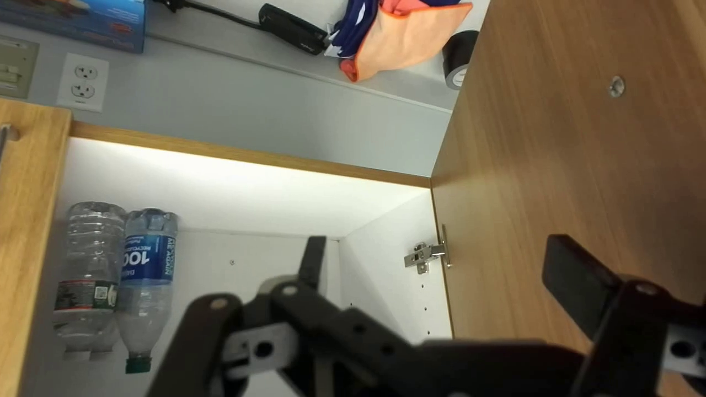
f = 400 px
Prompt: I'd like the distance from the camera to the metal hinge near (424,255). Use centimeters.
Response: 56.0 centimetres

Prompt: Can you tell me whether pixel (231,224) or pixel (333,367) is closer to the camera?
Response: pixel (333,367)

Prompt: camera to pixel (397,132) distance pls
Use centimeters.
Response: 106.0 centimetres

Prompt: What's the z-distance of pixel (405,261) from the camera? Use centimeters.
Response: 60.3 centimetres

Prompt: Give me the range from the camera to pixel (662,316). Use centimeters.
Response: 10.0 centimetres

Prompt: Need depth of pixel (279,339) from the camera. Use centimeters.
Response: 11.5 centimetres

